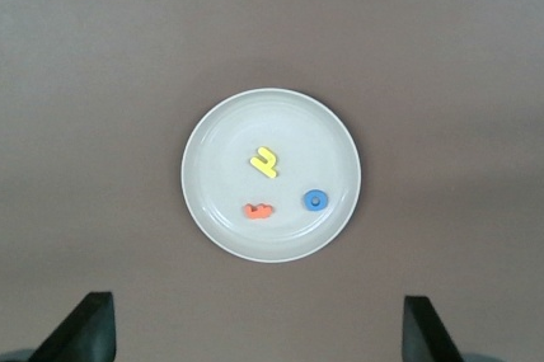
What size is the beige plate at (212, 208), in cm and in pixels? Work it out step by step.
Actual size ≈ 20.0 cm
Edges: (181, 175), (361, 175)
Size in pixels = 361 - 181 = 180 px
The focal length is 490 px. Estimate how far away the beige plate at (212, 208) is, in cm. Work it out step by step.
Distance from the camera = focal length × actual size / size in pixels = 490 × 20.0 / 180 = 54.4 cm
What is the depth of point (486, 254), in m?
0.578
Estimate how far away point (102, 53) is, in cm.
54.7
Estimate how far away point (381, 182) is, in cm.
56.6
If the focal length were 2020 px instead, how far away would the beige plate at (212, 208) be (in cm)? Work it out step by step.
Distance from the camera = focal length × actual size / size in pixels = 2020 × 20.0 / 180 = 224.4 cm
